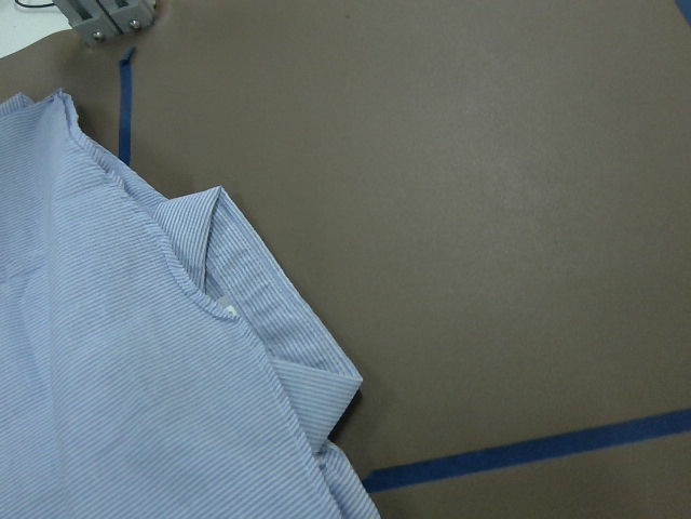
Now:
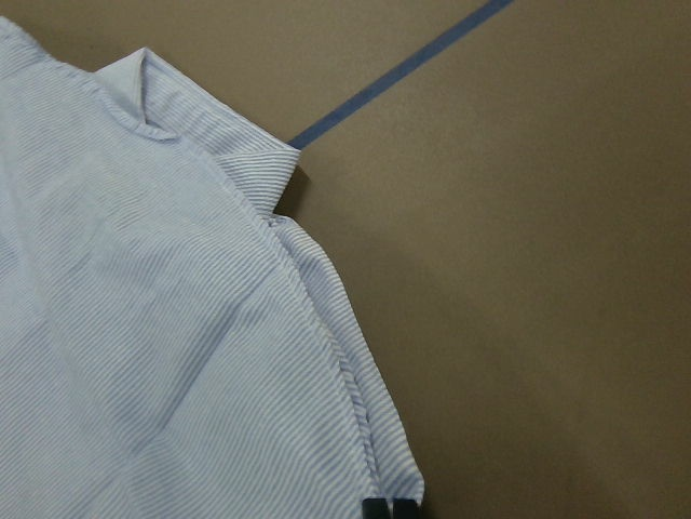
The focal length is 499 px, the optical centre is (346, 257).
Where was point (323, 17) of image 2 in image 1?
[485, 322]
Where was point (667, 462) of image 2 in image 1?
out of view
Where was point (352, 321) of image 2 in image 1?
out of view
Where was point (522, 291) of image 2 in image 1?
out of view
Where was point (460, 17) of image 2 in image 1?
[649, 415]
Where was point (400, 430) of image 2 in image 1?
out of view
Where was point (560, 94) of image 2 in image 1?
out of view
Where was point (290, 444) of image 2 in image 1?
out of view
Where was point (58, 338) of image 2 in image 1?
out of view
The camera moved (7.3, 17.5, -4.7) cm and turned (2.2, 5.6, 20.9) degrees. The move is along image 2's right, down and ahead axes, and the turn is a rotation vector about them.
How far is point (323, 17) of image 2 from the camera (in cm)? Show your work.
In image 1: (485, 322)
Lens distortion: small
Corrected for the turn = (485, 322) rotated by (-2.2, -5.6, -20.9) degrees = (452, 295)
Shift in y = 295 − 17 = 278 px
Pixels from centre = 295 − 257 = 38 px
Depth = (focal length × move down − pixels from centre × move ahead) / shift = (499 × 17.5 − 38 × (-4.7)) / 278 = (8732.5 − (-178.6)) / 278 = 8911.1 / 278 = 32.1 cm
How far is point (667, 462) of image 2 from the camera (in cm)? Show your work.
In image 1: out of view, so can't triangulate
Depth by eye ≈ 20.0 cm
